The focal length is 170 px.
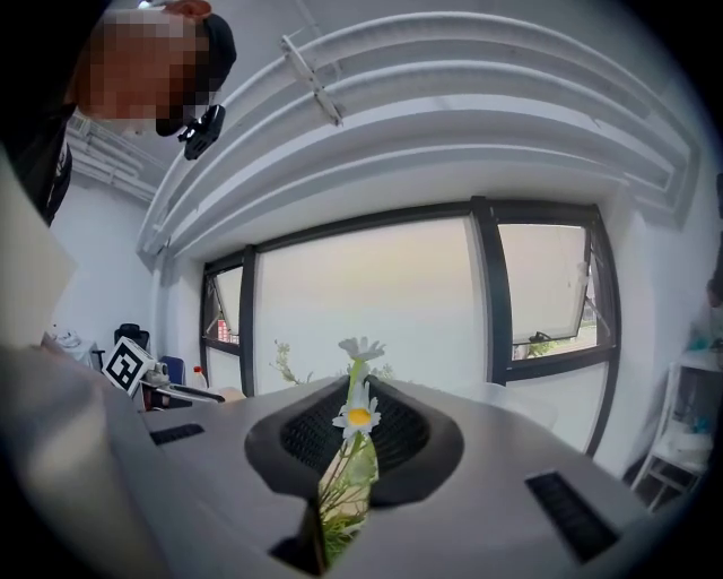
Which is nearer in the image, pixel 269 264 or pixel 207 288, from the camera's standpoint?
pixel 269 264

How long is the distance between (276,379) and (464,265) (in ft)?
4.71

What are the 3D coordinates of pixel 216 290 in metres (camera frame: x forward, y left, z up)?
(1.552, 1.608, 0.001)

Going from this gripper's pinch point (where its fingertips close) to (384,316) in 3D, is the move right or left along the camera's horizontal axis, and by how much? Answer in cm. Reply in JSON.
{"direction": "right", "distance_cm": 13.0}

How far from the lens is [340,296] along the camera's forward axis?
39.53 inches

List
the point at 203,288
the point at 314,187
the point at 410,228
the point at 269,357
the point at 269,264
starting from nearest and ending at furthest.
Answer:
the point at 314,187 → the point at 410,228 → the point at 269,357 → the point at 269,264 → the point at 203,288

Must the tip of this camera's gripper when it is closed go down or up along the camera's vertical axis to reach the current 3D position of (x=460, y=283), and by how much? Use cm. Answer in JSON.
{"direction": "up", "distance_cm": 8.8}

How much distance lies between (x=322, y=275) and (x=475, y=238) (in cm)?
90.7

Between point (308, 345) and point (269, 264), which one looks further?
point (269, 264)

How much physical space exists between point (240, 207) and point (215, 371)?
161.1 cm

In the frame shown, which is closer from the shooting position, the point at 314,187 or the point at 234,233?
the point at 314,187

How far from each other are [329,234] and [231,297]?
4.130 ft

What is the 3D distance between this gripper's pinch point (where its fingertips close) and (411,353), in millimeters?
823

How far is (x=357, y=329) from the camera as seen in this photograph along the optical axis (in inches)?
37.20

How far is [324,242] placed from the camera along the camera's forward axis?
1.09m

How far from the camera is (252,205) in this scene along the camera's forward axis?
946 millimetres

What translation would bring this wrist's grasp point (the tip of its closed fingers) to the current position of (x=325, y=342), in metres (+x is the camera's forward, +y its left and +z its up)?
(0.894, 0.211, -0.263)

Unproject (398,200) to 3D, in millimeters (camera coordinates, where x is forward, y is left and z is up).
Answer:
(820, -190, 467)

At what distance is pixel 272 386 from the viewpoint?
3.603 ft

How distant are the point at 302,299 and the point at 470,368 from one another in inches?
41.76

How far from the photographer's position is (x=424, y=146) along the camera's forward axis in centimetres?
61.5

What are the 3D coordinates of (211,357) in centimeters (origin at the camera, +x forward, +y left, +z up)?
(137.9, 157.5, -71.2)

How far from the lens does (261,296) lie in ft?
4.04

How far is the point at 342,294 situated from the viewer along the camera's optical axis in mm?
1001

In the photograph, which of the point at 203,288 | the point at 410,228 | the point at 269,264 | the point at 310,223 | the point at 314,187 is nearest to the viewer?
the point at 314,187

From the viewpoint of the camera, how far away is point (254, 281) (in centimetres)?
126.5

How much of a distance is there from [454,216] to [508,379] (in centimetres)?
86.5
